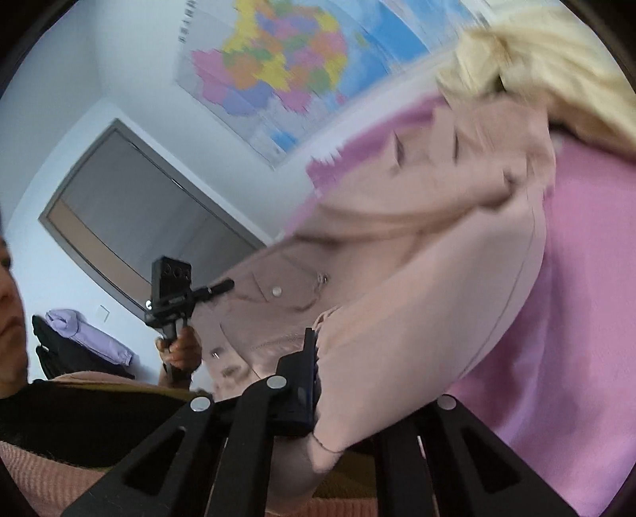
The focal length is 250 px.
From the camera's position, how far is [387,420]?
6.2cm

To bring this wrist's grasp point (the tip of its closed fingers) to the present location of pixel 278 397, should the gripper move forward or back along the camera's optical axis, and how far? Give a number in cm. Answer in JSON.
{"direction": "back", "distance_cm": 5.6}

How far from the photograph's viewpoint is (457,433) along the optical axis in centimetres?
5.1

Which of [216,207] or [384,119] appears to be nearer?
[384,119]

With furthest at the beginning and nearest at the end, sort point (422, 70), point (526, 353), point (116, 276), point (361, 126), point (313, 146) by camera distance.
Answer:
1. point (116, 276)
2. point (313, 146)
3. point (361, 126)
4. point (422, 70)
5. point (526, 353)

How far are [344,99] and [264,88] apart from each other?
25.8cm

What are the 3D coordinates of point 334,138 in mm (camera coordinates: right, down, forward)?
(42, -391, 650)

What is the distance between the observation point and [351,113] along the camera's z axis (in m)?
0.55

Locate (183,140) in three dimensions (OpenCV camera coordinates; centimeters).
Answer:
(-71.5, -70.5, 103.5)

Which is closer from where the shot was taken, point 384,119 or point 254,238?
point 384,119

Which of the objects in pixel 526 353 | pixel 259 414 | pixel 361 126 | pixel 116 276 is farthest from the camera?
pixel 116 276

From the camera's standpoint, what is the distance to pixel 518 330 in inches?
5.49

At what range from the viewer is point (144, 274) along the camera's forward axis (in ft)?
4.14

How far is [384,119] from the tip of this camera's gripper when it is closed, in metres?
0.57

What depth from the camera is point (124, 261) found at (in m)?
1.20

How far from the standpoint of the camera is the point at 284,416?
0.216 feet

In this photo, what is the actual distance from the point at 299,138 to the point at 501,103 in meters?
0.64

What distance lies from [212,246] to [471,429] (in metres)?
1.52

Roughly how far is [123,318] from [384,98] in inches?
69.98

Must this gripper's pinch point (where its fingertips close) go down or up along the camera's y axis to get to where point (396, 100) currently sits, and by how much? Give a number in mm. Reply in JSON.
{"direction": "up", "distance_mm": 428}

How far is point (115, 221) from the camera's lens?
1.15 meters

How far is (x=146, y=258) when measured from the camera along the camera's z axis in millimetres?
1261

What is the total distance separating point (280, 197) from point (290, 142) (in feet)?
1.19

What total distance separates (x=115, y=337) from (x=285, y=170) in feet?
5.04

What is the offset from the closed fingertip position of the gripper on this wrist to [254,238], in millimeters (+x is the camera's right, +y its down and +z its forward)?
(-404, -261, 1372)

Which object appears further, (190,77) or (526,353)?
(190,77)

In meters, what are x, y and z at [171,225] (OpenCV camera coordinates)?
(-0.890, -0.293, 1.299)
